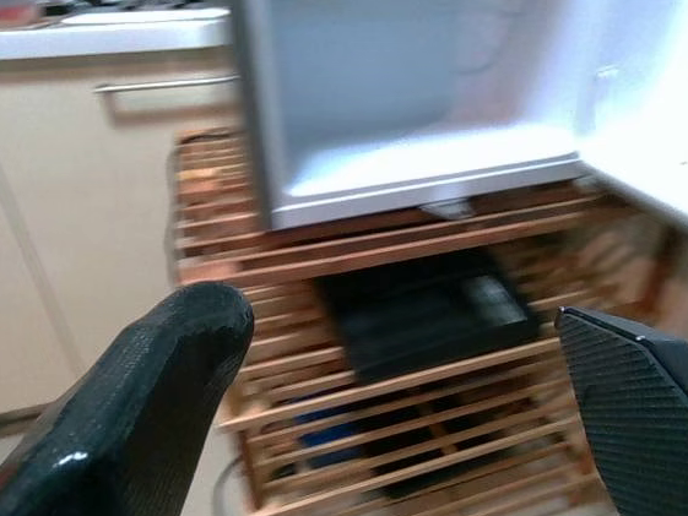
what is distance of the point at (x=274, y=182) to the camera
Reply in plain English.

474 mm, roughly.

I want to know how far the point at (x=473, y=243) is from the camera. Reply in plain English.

Its depth is about 492 mm.

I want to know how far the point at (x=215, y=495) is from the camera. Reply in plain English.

That's 940 mm.

